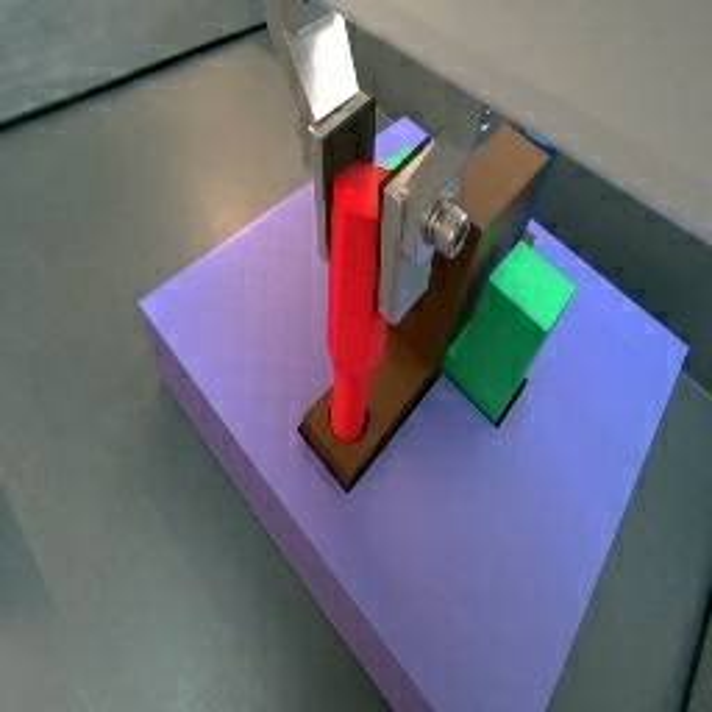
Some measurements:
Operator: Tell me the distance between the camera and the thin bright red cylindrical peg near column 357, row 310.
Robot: approximately 0.147 meters
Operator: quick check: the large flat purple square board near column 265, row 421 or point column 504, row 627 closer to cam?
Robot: point column 504, row 627
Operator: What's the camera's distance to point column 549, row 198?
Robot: approximately 0.363 meters
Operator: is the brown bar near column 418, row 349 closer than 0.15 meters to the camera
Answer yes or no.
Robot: no
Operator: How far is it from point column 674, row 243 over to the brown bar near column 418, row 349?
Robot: approximately 0.229 meters
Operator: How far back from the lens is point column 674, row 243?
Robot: approximately 0.312 meters
